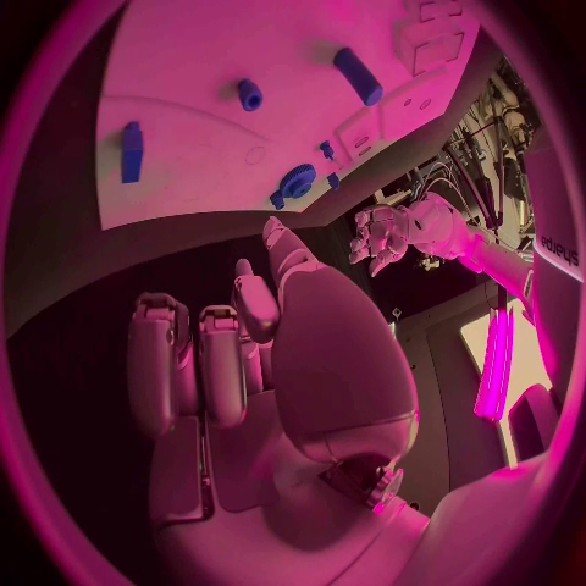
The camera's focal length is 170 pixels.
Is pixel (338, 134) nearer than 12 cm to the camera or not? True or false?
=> False.
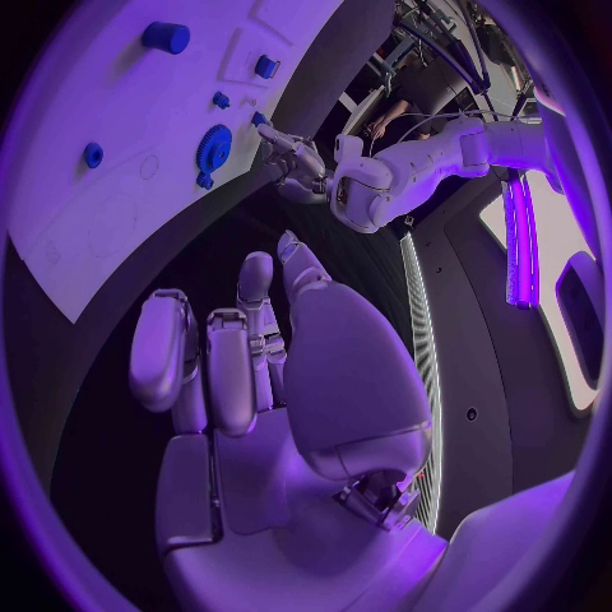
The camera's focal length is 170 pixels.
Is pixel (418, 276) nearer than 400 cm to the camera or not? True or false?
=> True.
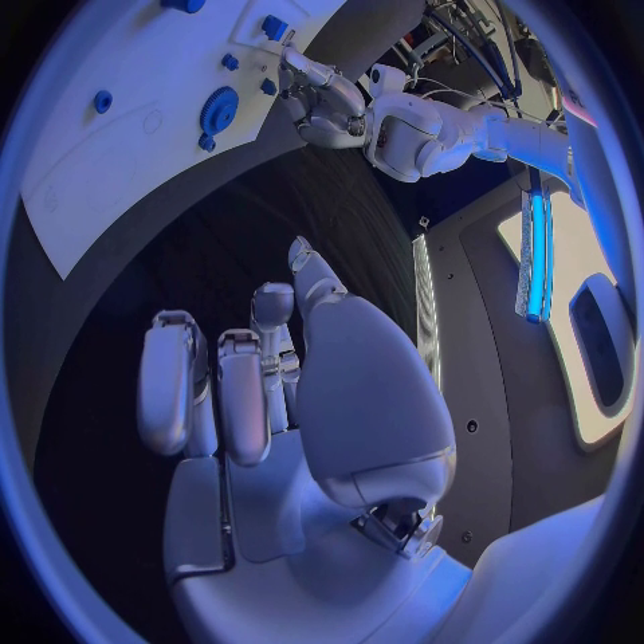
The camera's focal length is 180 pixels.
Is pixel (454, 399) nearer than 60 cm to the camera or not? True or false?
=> False.
